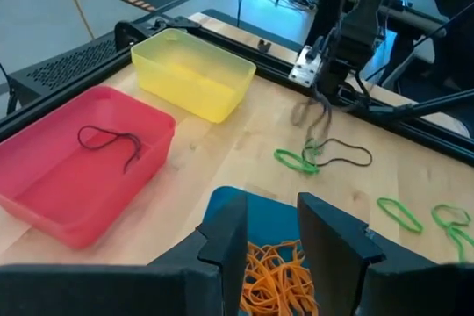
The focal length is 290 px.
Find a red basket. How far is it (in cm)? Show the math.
Location: (60, 183)
Edges: (39, 121), (130, 200)
Apparent size = sqrt((130 - 39)^2 + (200 - 121)^2) = 121 px
Actual size ≈ 13.7 cm
Depth = focal length * actual size / apparent size = 290 * 13.7 / 121 = 32.8 cm
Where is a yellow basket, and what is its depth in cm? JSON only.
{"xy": [196, 71], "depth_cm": 56.4}
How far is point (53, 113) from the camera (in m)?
0.332
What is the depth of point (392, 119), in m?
0.580
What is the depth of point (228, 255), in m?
0.065
